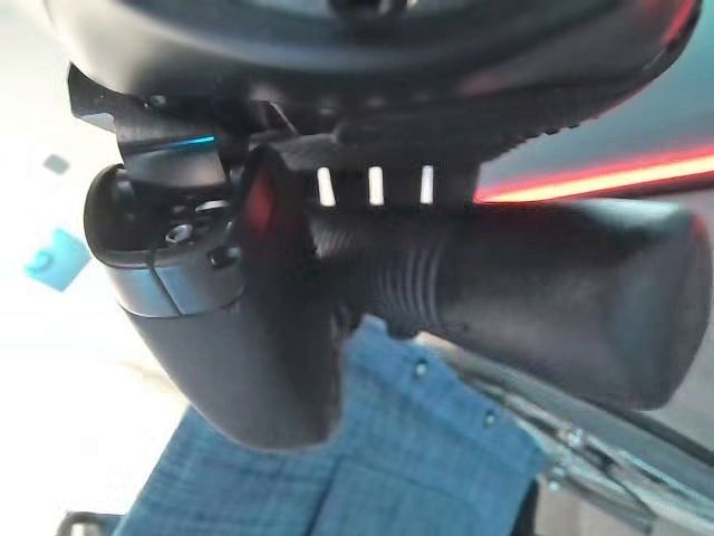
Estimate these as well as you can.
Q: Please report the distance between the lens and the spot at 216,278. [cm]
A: 5.6 cm.
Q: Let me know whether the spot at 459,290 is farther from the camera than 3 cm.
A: yes
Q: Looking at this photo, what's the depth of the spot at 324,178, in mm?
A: The spot at 324,178 sits about 94 mm away.
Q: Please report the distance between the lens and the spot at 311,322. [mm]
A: 75 mm or so.
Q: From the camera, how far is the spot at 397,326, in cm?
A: Close to 7.9 cm.
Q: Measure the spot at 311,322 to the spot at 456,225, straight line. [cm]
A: The distance is about 3.8 cm.
